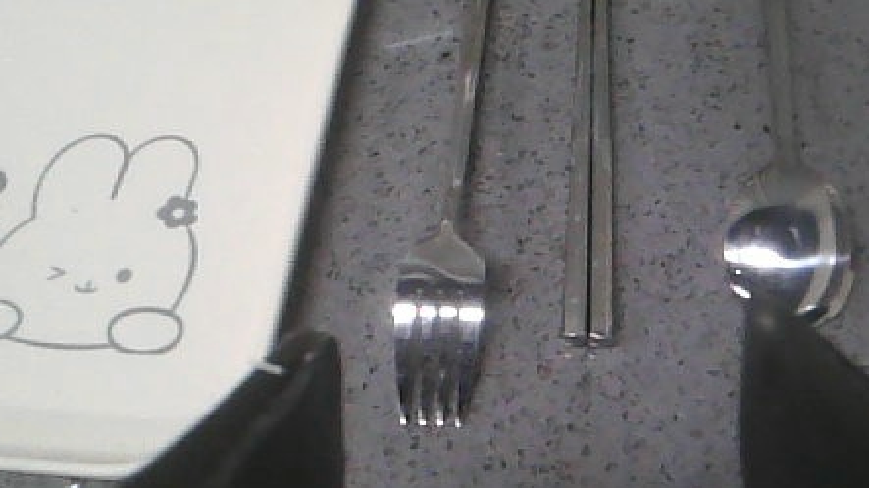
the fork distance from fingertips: 155 mm
